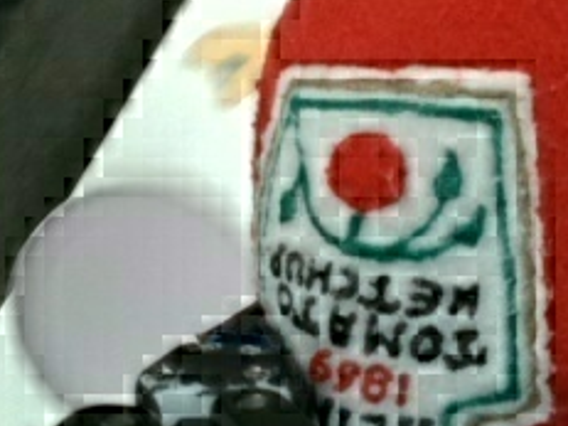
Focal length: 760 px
Roughly how far is point (x=296, y=25) from the Ketchup seen at (x=443, y=198) in the actual scene in millimetres?
39
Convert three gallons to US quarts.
Three US gallons is 12 US quarts.
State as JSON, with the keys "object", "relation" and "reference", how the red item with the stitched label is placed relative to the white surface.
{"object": "red item with the stitched label", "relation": "on", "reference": "white surface"}
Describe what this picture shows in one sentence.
A red plush-looking item with an upside-down tomato ketchup label lies on a white surface, with a pale grey rounded shape and a shiny black object in front of it.
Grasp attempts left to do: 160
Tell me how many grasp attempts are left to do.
160 grasp attempts
In this photo, does the Ketchup seen at (x=443, y=198) lie less than 300 mm from the point the shot was taken from? Write 1 for yes and 0 for no.
1
